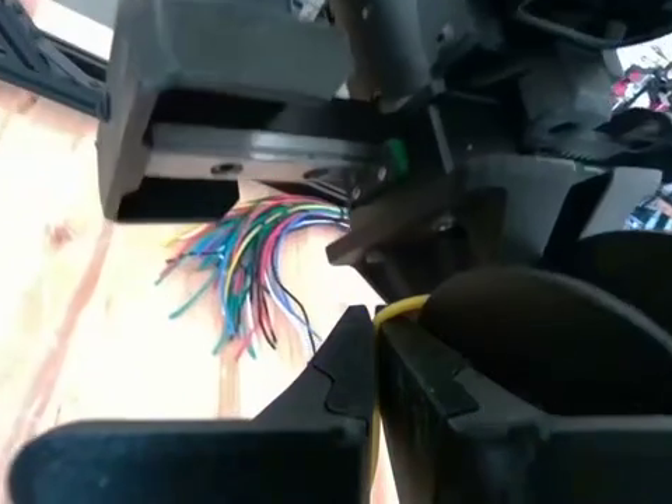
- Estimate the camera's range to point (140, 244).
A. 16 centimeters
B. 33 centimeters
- B
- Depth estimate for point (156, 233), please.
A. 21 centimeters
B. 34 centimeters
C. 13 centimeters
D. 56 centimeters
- B
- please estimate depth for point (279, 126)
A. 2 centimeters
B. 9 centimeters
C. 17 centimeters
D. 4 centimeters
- B
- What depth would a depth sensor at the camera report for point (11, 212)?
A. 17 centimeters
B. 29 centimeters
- B
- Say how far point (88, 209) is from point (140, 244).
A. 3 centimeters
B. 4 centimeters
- B
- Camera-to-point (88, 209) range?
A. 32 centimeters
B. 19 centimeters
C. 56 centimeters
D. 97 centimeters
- A
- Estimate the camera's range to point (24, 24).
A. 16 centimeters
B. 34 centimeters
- B
